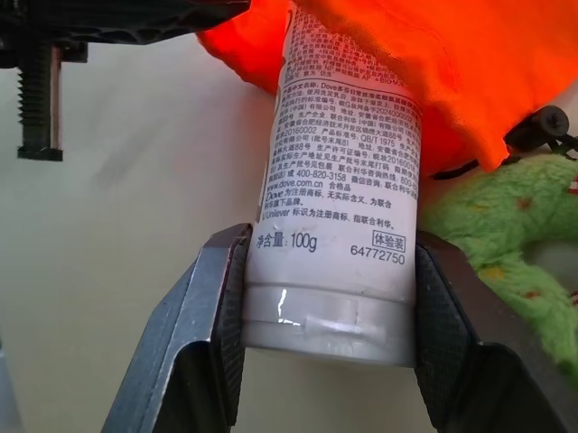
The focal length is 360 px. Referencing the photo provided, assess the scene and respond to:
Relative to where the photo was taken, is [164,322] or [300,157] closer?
[164,322]

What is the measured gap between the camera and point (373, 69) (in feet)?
0.29

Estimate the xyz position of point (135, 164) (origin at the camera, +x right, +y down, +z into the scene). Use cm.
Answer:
(-6.5, -2.2, 15.4)

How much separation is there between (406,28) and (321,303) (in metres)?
0.08

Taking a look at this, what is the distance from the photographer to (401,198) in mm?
81

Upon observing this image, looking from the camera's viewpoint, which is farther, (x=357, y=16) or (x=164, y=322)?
(x=357, y=16)

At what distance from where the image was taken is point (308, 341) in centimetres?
6.8

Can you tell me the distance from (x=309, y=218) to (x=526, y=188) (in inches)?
2.89

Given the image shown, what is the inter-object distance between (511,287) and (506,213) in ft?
0.07

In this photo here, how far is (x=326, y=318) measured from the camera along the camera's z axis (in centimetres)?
6.8

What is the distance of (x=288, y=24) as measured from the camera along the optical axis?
108 millimetres

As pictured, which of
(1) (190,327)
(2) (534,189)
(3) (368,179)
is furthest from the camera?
(2) (534,189)

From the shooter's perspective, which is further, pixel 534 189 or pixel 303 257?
pixel 534 189

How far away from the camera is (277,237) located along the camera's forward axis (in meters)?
0.08

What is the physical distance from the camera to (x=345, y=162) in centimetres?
8.1

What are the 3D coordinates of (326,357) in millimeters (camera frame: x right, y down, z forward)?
(8, 27, 67)

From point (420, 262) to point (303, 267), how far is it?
0.03m

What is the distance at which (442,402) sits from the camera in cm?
6.3

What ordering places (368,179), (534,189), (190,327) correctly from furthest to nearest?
(534,189), (368,179), (190,327)

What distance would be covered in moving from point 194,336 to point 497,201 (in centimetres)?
9.4

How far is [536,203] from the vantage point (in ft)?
0.34

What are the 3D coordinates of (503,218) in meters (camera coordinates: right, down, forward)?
(0.064, 0.001, 0.104)

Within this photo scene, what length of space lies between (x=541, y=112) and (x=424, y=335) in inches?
3.71
